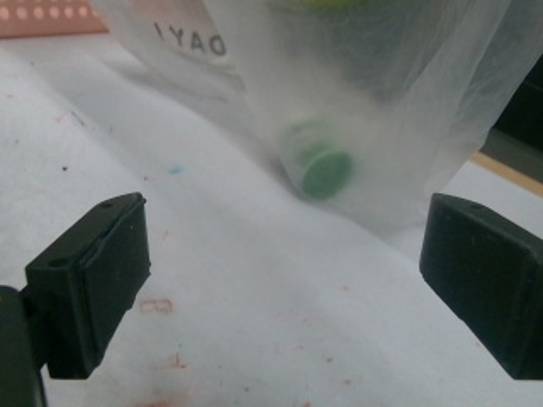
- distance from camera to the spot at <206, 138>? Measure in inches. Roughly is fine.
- 11 in
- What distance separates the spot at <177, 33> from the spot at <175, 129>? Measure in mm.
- 70 mm
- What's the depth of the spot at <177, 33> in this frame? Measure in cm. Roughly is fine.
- 27 cm
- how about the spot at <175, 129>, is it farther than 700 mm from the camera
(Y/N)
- N
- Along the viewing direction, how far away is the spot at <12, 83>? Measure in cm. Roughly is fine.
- 27 cm
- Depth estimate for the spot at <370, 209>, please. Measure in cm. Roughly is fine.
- 25 cm
